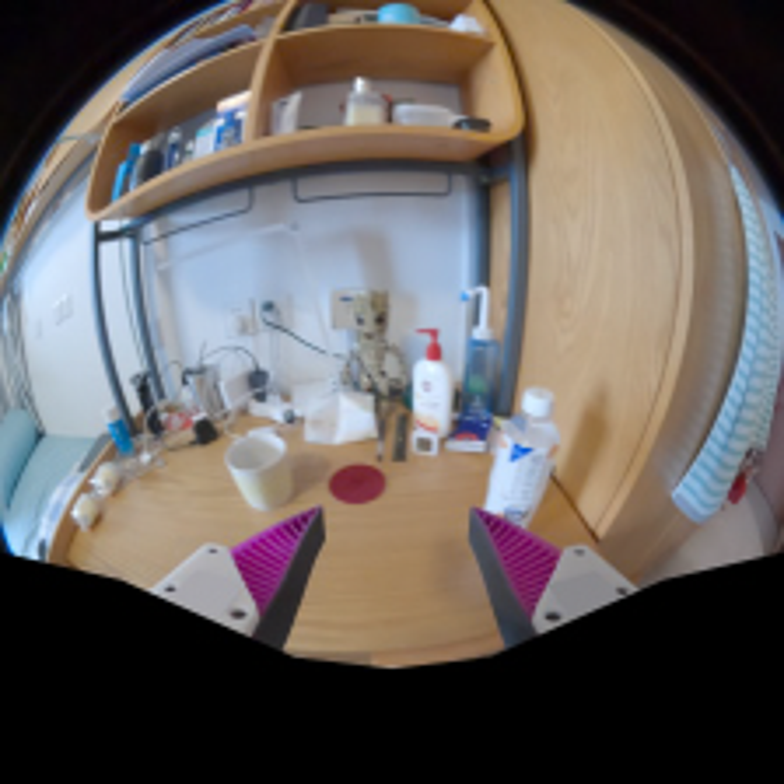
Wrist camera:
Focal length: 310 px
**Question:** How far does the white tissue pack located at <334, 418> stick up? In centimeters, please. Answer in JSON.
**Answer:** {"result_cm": 7.2}

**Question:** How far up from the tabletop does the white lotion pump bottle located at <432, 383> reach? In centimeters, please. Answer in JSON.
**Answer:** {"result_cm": 14.2}

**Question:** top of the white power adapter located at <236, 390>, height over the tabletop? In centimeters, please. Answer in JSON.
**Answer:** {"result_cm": 9.1}

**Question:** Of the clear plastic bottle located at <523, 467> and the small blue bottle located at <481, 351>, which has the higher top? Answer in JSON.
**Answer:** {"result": "clear plastic bottle"}

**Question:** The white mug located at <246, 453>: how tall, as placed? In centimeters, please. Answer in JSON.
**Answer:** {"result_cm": 8.4}

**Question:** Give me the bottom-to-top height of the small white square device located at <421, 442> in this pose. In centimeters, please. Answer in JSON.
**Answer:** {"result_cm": 3.8}

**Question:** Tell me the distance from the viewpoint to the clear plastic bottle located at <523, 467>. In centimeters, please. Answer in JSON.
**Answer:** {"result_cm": 26.0}

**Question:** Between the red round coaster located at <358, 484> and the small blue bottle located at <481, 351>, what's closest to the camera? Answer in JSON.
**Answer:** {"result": "red round coaster"}

